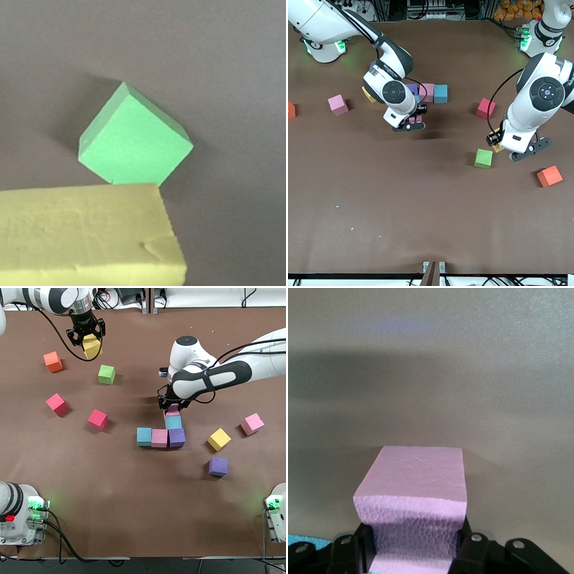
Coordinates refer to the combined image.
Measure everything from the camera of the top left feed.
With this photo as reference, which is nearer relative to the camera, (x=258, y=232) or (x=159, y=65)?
(x=159, y=65)

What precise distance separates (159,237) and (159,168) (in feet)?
0.66

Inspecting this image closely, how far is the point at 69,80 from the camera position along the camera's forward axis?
365mm

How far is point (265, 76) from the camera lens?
37.4cm

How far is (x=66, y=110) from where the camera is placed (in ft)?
1.22

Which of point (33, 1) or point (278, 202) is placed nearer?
point (33, 1)

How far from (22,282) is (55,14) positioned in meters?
0.28

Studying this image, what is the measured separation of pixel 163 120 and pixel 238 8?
0.366 ft

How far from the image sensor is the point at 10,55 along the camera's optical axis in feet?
1.17

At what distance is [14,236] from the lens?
0.13m

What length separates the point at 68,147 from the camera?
1.247 feet

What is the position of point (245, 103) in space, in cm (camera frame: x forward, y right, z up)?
(37.9, 8.3, 3.2)

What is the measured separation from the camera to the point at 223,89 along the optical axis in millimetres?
375

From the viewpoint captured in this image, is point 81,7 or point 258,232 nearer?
point 81,7

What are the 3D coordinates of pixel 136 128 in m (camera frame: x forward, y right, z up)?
(0.318, -0.005, 0.010)

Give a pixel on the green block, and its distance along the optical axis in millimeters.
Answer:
(134,138), 320 millimeters

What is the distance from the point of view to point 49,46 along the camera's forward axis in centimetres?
35.7

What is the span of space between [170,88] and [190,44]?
0.124 ft
